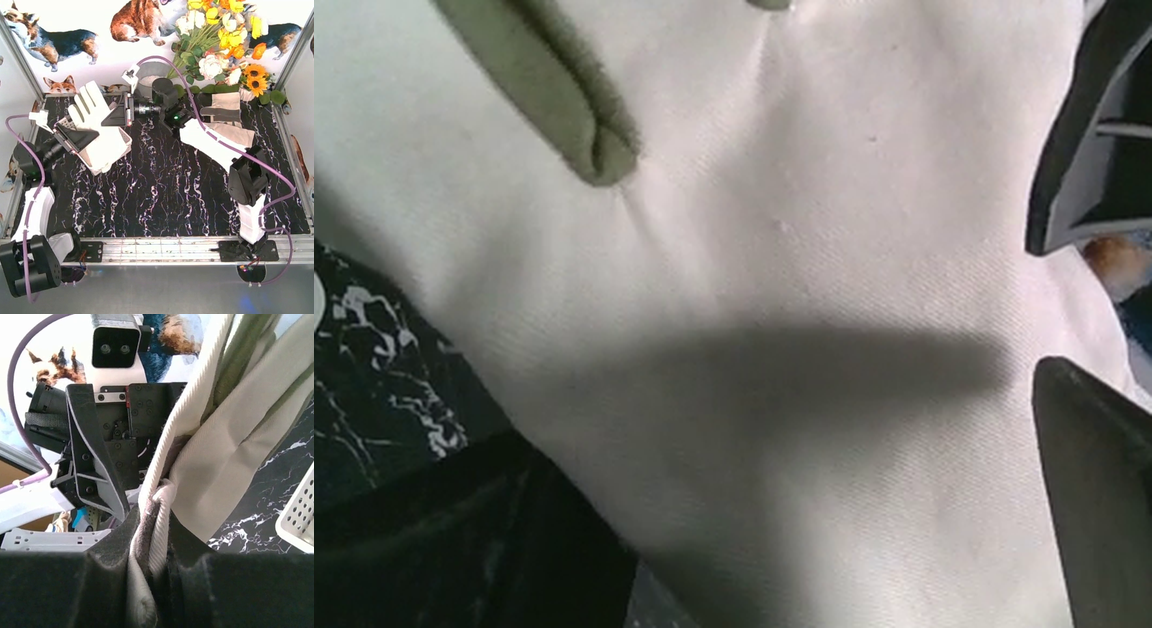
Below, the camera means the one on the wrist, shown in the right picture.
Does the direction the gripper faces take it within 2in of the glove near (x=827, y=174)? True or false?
True.
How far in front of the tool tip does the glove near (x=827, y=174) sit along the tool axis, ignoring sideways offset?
Approx. 0.4in.
